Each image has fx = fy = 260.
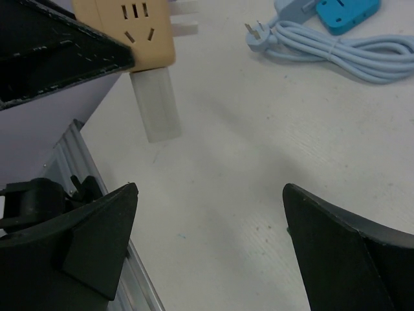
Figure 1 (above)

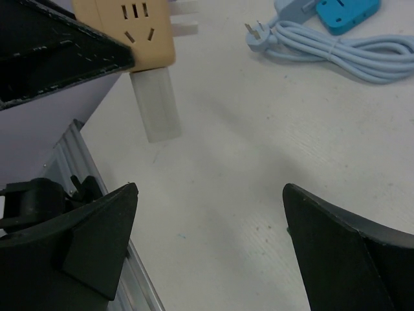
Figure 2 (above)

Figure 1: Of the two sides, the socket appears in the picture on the left.
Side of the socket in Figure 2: left.
